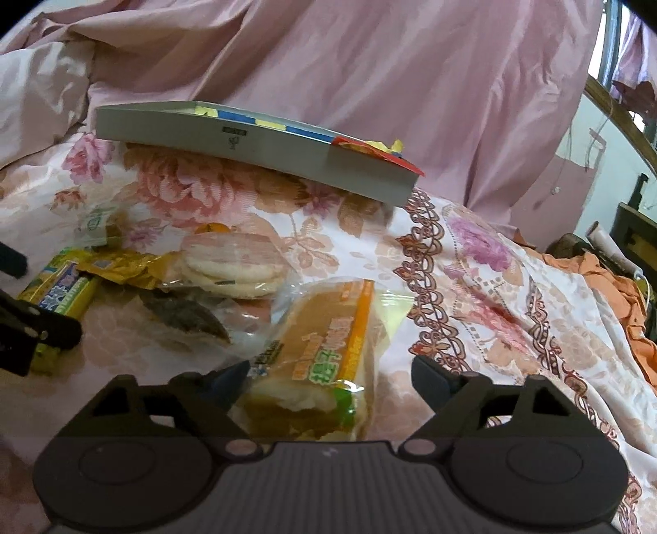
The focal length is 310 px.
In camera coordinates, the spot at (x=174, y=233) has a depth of 25 centimetres.
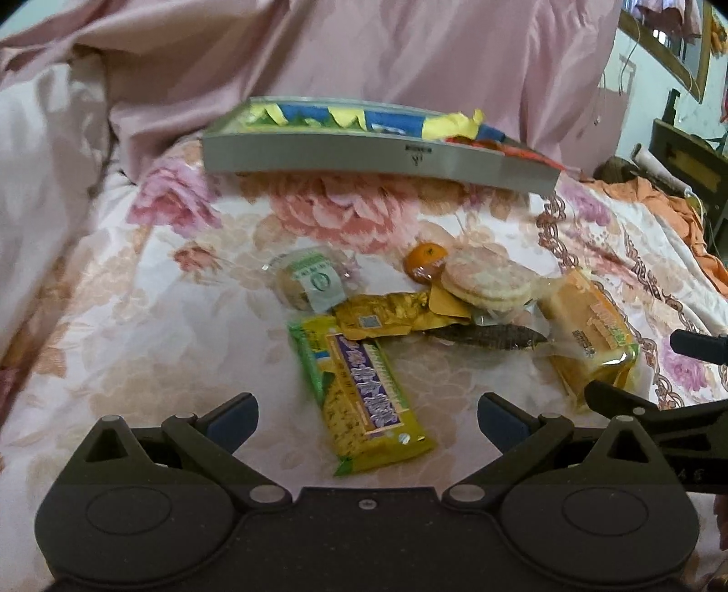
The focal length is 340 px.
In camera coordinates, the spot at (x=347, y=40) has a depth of 44 centimetres.
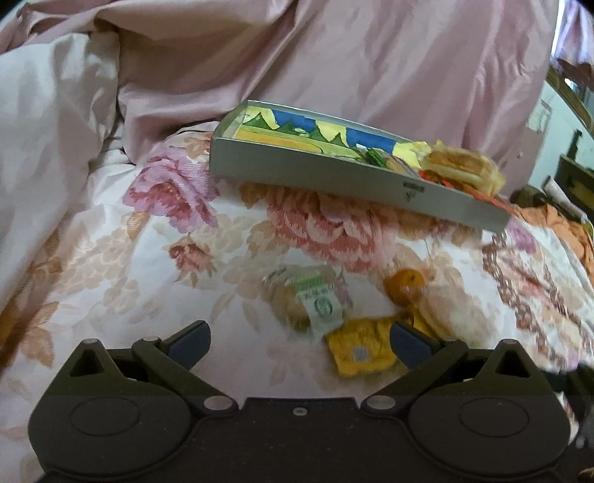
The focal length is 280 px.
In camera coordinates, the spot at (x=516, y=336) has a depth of 25 centimetres.
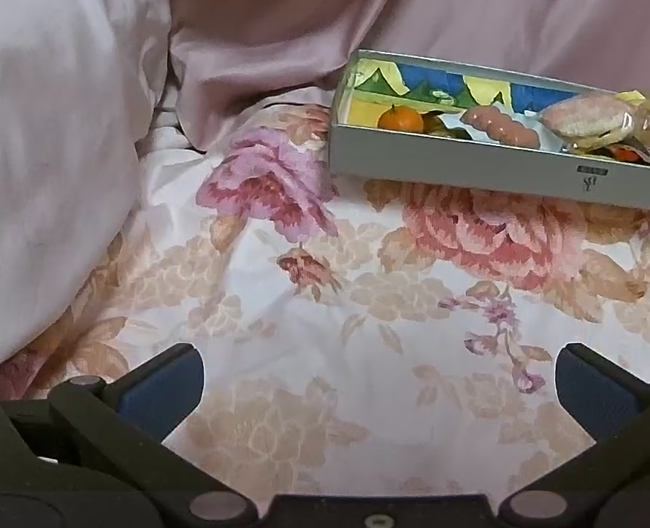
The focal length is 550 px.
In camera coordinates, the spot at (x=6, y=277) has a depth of 21 centimetres.
